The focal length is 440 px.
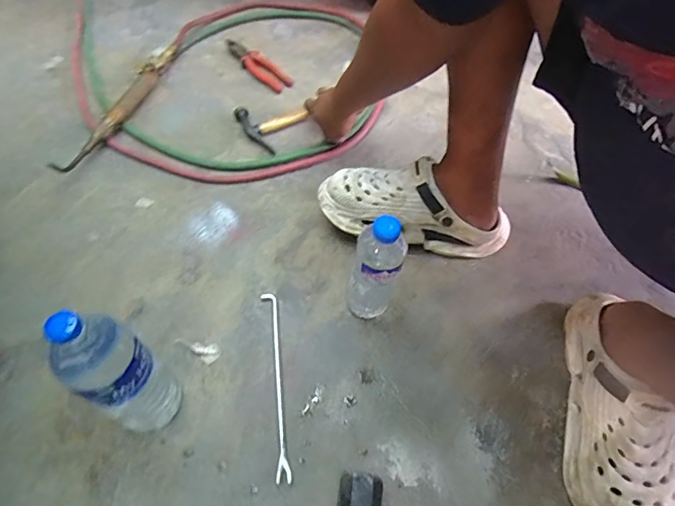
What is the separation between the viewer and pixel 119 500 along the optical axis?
525 millimetres

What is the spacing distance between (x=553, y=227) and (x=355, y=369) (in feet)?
1.402

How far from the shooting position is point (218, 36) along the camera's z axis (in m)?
1.022

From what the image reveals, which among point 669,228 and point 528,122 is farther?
point 528,122

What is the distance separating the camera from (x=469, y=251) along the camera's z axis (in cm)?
71.7

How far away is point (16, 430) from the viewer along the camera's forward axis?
0.556 m

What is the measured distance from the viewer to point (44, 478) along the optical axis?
52.6cm

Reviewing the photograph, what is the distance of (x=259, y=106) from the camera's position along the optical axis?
88.2 cm

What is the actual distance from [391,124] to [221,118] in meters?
0.336

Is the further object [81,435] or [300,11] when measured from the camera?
[300,11]

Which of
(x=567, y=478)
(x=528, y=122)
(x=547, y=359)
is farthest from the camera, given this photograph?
(x=528, y=122)

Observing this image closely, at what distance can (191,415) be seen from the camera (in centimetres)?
57.9

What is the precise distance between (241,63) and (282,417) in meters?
0.756

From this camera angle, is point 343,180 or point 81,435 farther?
point 343,180

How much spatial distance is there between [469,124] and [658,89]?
1.183 feet

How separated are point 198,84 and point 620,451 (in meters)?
0.954

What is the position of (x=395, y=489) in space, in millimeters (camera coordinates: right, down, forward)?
(71, 289, 543)

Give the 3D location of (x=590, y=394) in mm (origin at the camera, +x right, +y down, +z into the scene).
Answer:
(315, 176, 553)

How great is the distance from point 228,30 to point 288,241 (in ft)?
1.994

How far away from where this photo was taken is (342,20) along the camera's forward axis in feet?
3.471

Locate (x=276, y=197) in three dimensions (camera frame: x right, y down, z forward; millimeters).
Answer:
(-106, -97, 779)

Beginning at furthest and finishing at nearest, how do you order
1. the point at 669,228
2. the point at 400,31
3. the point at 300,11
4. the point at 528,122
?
the point at 300,11
the point at 528,122
the point at 400,31
the point at 669,228

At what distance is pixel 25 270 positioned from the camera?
66.7 cm
